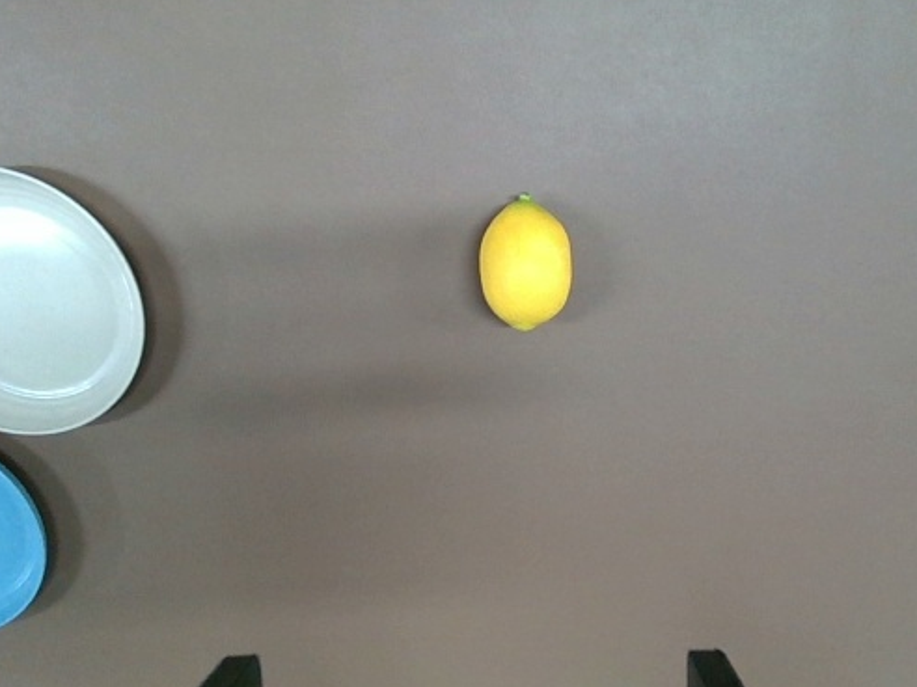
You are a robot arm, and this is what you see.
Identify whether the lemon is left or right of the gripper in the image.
Right
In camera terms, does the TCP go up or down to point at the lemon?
Up
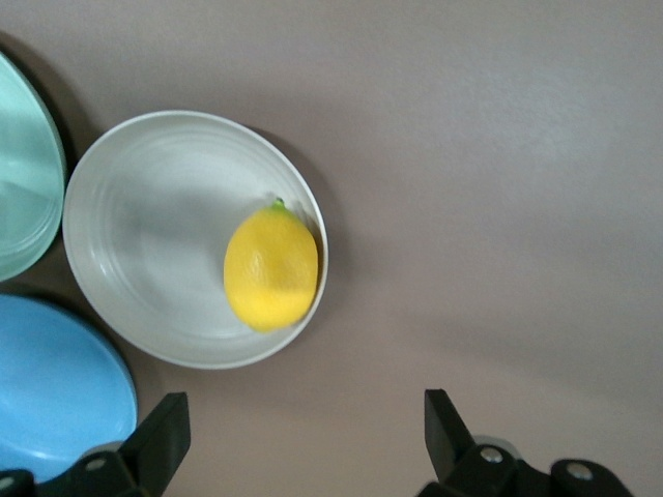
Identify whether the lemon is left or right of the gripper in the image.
Left
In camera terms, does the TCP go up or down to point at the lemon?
Up
